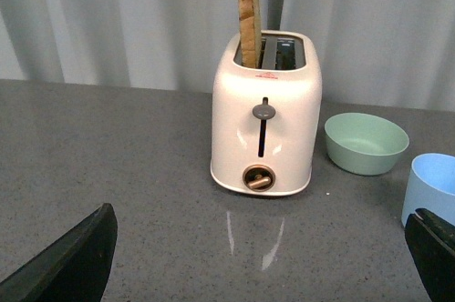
Question: Any idea how wide the mint bowl is?
Answer: 11.9 cm.

